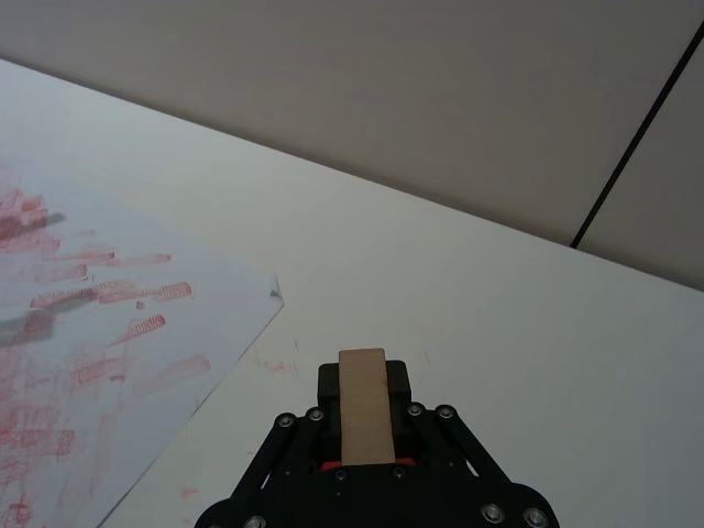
From where the picture was taken, the spot at pixel (98, 505) is about 201mm away.
The spot at pixel (605, 508) appears at a camera distance of 199mm.
In this image, the depth of the spot at pixel (309, 293) is roughly 273mm.
Seen from the camera, the spot at pixel (421, 56) lies at a depth of 287mm.
Measured from the camera, the spot at pixel (432, 235) is 304mm away.
